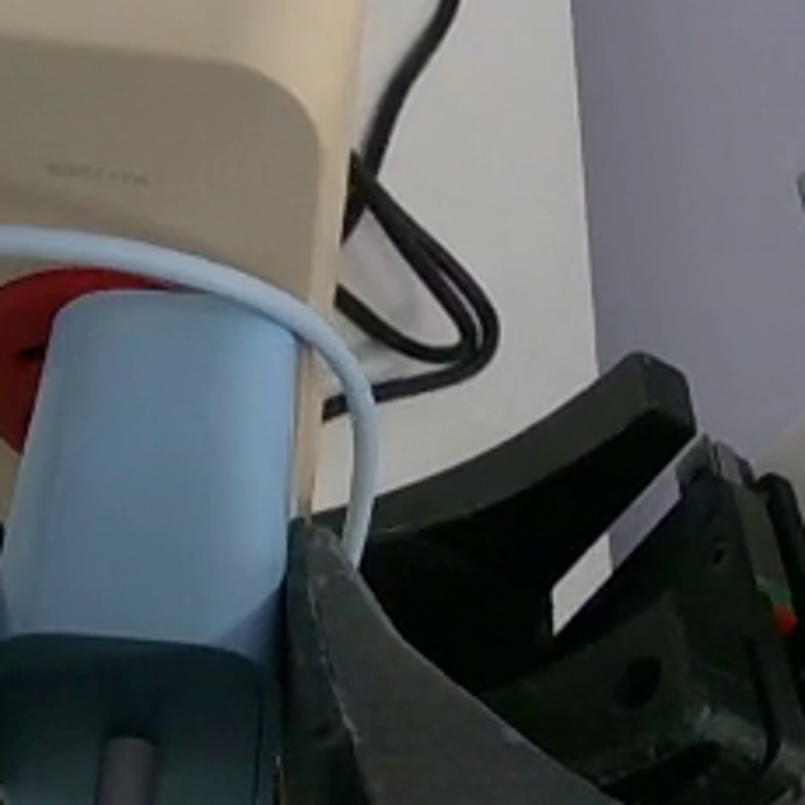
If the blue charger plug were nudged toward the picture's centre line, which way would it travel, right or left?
right
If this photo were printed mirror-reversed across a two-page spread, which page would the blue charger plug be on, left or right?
right
